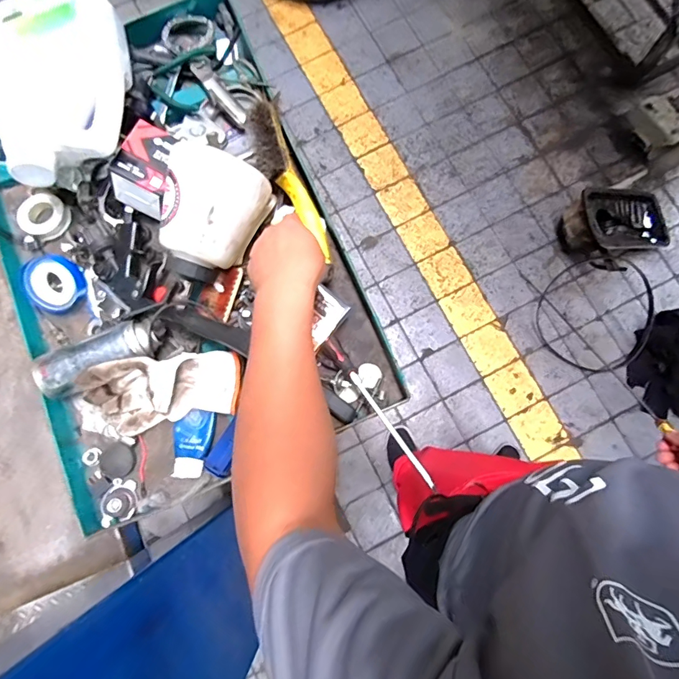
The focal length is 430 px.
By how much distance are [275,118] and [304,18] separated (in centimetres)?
147.9

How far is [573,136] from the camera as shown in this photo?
157.1 centimetres

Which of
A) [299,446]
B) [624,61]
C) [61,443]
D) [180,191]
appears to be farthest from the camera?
[624,61]

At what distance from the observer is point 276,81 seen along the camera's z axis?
1.655 m

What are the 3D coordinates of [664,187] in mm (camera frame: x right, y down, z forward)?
(1147, -537, 1518)

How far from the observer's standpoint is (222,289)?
1.836ft

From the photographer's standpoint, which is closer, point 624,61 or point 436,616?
point 436,616

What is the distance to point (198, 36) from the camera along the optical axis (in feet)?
2.216

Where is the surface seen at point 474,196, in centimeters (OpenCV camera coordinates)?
(48.0, -50.9, 153.4)

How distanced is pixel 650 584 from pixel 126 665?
16.56 inches

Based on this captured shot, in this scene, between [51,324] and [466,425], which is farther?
[466,425]

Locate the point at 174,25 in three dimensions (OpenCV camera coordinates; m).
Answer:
(-0.256, -0.487, 0.667)

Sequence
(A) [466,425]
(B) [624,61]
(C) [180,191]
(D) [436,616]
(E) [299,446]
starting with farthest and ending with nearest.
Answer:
(B) [624,61]
(A) [466,425]
(C) [180,191]
(E) [299,446]
(D) [436,616]

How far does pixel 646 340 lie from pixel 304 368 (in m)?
1.457

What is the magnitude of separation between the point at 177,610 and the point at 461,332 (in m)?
1.195

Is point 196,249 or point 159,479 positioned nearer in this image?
point 196,249

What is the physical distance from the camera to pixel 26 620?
3.728 feet

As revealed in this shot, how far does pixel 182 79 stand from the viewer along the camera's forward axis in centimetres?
65.9

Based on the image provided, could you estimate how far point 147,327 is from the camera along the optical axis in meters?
0.558

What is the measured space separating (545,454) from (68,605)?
56.89 inches

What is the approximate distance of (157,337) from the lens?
1.860ft

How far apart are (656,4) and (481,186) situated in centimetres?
99.7

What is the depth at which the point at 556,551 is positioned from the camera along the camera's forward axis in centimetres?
26.5
